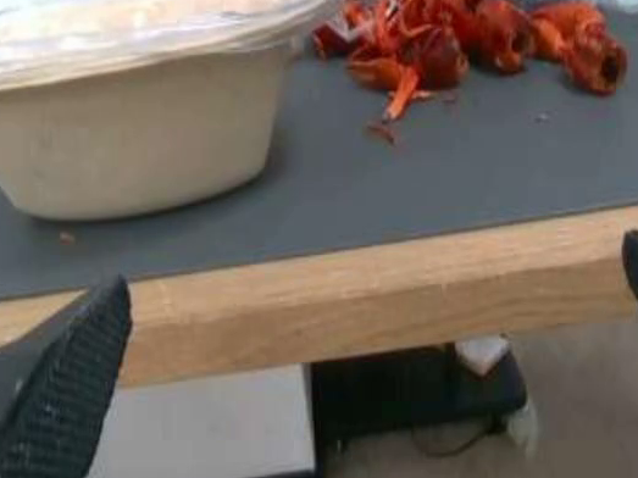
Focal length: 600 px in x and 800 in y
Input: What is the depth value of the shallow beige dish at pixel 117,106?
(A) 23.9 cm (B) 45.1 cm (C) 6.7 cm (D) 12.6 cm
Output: A
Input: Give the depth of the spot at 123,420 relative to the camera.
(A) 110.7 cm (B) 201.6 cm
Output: A
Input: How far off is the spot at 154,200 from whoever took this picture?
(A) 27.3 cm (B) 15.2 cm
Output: A
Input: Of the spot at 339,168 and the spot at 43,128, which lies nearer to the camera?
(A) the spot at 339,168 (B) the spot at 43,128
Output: B
